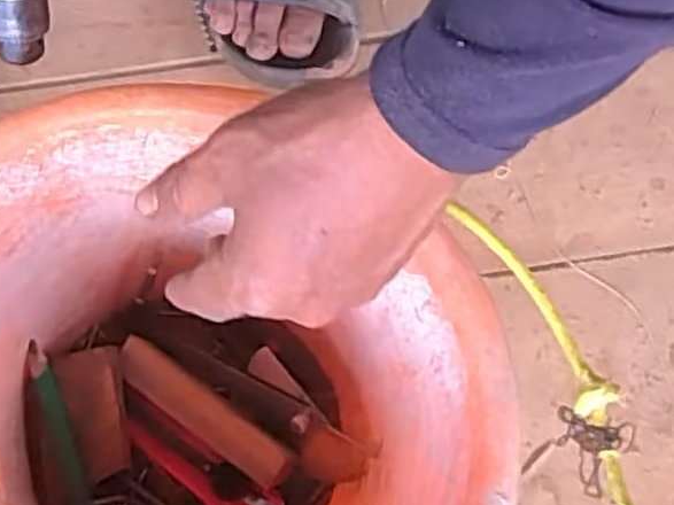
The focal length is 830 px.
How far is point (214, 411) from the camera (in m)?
0.475
